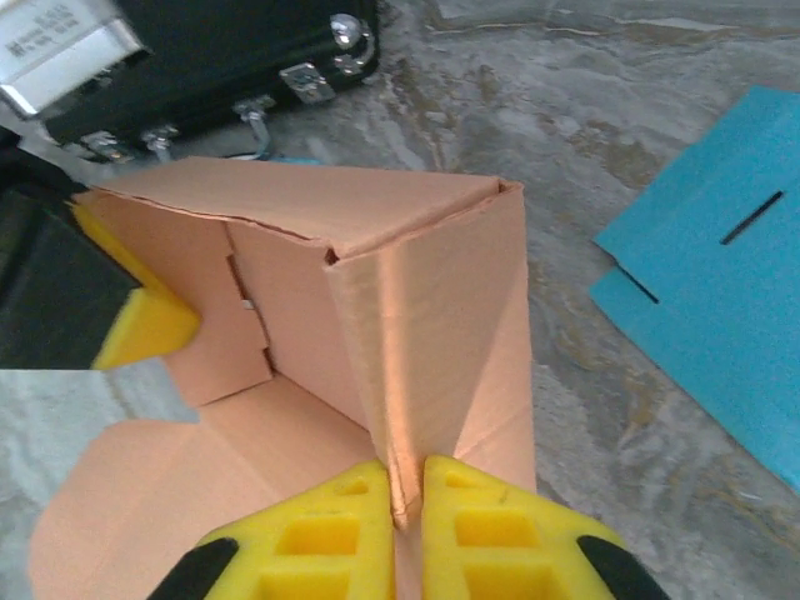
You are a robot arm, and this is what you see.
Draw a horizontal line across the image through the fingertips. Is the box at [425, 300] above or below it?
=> above
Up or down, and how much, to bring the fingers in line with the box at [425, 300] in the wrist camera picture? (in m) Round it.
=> up 0.03 m
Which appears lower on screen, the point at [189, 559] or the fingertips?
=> the point at [189, 559]
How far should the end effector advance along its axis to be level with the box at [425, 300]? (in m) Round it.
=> 0.01 m
